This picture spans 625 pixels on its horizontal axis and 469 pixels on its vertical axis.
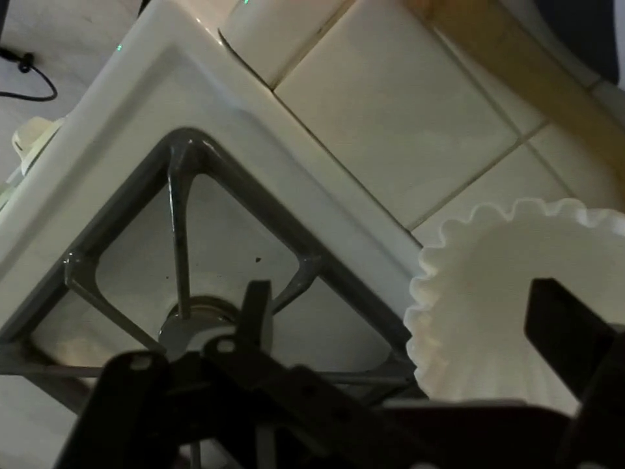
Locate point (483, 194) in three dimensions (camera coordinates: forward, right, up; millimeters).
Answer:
(273, 98, 23)

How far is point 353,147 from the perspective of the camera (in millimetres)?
272

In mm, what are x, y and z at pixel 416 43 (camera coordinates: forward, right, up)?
(243, 53, 97)

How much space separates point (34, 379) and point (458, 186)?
359 mm

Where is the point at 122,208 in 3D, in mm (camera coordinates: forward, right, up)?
(303, -121, 17)

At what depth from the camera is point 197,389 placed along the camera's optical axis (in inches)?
4.38

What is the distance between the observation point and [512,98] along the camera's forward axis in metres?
0.248

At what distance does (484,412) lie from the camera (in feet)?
0.308

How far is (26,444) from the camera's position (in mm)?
435

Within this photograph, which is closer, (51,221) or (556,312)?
(556,312)

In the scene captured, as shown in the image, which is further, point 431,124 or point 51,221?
point 51,221

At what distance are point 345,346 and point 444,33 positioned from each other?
226 millimetres

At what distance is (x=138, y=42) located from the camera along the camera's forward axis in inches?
10.16

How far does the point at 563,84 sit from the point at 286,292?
187 millimetres

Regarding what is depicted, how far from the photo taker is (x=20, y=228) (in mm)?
325

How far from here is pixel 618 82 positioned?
221 mm

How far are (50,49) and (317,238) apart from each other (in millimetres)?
1146

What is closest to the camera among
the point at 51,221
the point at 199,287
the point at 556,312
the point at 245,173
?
the point at 556,312

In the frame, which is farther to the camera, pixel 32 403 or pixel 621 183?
pixel 32 403

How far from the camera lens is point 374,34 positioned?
24.3cm

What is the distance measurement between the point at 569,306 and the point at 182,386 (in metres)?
0.107

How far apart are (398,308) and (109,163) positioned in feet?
0.682

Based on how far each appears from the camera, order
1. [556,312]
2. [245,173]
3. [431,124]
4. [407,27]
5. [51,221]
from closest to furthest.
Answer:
1. [556,312]
2. [407,27]
3. [431,124]
4. [245,173]
5. [51,221]
